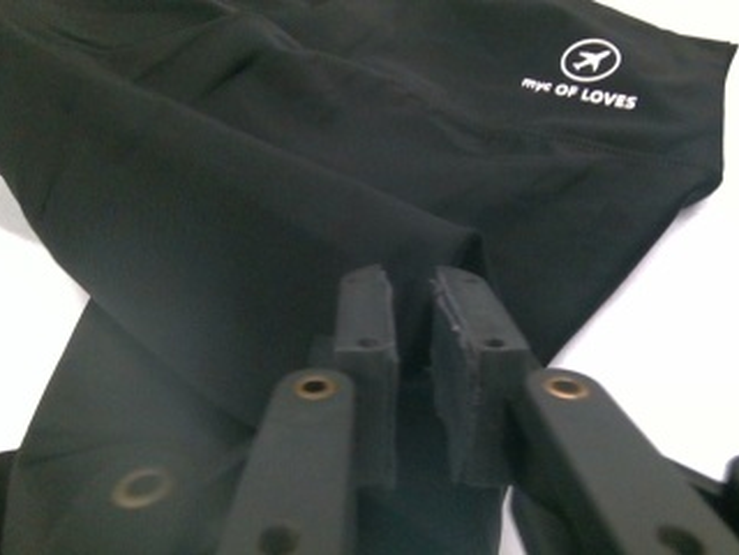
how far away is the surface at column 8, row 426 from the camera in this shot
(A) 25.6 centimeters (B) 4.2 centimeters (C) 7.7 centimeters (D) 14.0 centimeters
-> D
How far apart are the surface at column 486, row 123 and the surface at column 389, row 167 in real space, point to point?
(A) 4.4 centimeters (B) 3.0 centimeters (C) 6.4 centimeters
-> A
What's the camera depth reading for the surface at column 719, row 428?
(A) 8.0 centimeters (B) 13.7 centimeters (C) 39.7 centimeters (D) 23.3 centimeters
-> B
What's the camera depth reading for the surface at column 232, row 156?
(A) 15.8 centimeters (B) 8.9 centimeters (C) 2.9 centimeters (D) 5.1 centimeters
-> A
